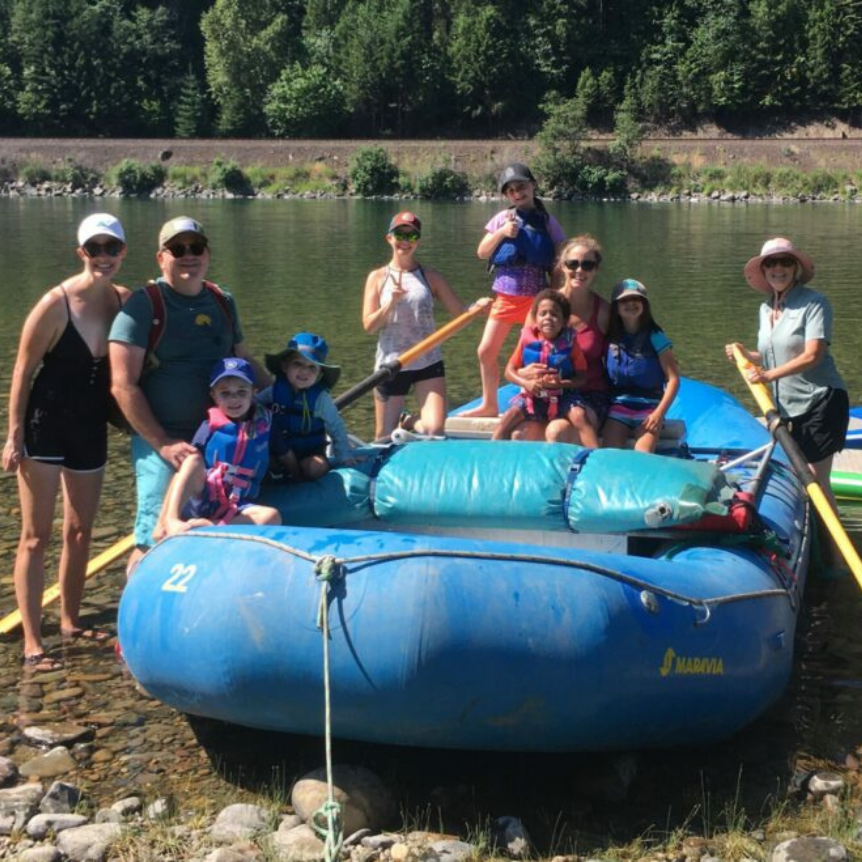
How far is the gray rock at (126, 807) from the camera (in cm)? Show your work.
Edge pixels: (112, 811), (142, 799)
Actual size ≈ 11.4 cm
Size in pixels = √((142 - 112)² + (811 - 799)²) = 32 px
Focal length ≈ 1240 px
Distance from the camera = focal length × actual size / size in pixels = 1240 × 11.4 / 32 = 441.8 cm
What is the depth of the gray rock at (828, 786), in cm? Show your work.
Edge pixels: (806, 787), (844, 781)
Actual size ≈ 14.1 cm
Size in pixels = √((844 - 806)² + (787 - 781)²) = 38 px
Distance from the camera = focal length × actual size / size in pixels = 1240 × 14.1 / 38 = 460.1 cm
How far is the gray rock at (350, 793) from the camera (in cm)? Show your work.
Edge pixels: (291, 801), (394, 801)
Actual size ≈ 36.1 cm
Size in pixels = 394 - 291 = 103 px
Distance from the camera = focal length × actual size / size in pixels = 1240 × 36.1 / 103 = 434.6 cm
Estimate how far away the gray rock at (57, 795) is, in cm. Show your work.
Edge pixels: (41, 799), (80, 799)
Actual size ≈ 13.8 cm
Size in pixels = 80 - 41 = 39 px
Distance from the camera = focal length × actual size / size in pixels = 1240 × 13.8 / 39 = 438.8 cm
